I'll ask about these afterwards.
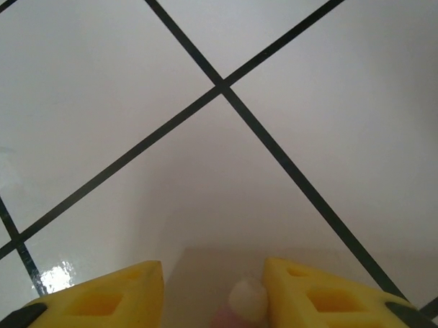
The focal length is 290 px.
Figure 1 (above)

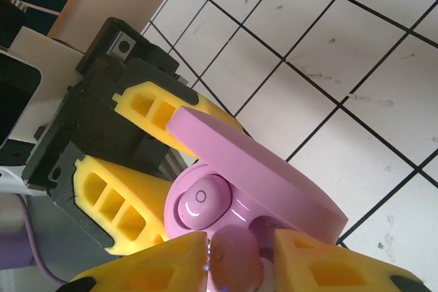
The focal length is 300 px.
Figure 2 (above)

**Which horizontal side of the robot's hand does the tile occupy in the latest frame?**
right

